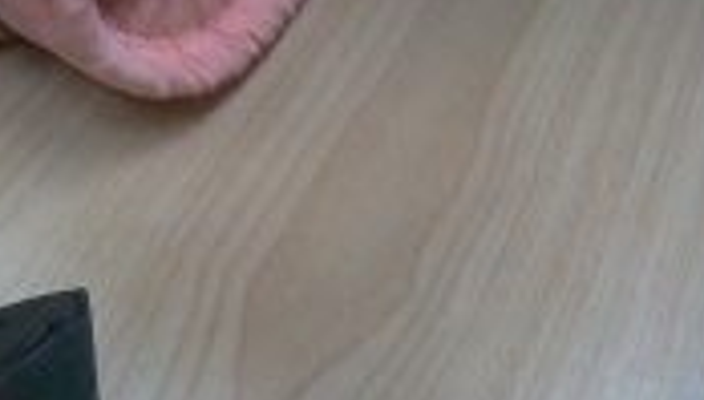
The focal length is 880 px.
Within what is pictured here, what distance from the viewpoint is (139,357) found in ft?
0.415

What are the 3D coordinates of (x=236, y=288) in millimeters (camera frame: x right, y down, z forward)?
(-17, 14, 135)

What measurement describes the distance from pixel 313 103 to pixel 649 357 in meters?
0.074

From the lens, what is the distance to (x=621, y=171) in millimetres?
154

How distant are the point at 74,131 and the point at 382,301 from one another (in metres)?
0.063

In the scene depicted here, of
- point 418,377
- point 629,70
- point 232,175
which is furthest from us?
point 629,70

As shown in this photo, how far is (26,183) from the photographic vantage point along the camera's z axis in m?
0.147

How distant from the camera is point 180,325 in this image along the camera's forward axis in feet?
0.427

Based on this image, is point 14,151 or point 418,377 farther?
point 14,151

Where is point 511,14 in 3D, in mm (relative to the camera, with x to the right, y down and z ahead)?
(32, -37, 181)

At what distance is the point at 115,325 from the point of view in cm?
13.0

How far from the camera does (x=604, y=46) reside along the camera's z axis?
17.6cm

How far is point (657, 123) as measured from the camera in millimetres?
162

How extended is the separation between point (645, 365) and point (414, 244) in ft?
0.133

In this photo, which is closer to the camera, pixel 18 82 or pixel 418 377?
pixel 418 377

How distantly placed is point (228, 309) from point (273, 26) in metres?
0.063

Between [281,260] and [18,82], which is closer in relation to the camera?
[281,260]

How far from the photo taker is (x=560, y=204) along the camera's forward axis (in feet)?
0.488

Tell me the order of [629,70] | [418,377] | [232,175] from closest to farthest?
1. [418,377]
2. [232,175]
3. [629,70]

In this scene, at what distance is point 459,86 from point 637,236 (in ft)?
0.145

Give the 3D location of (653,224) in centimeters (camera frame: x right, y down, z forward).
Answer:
(5.1, 0.4, 14.6)

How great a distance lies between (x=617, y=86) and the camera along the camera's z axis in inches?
6.62

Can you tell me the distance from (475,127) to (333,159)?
0.088 feet
